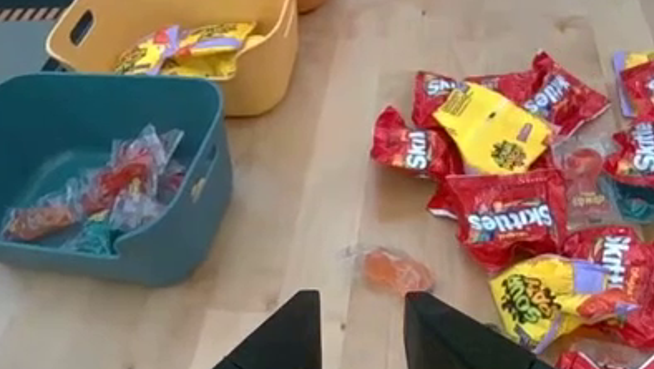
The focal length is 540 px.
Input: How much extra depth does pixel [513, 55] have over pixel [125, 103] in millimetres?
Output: 69 millimeters
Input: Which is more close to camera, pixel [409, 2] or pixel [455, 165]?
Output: pixel [455, 165]
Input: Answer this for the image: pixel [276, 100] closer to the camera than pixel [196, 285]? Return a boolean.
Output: false
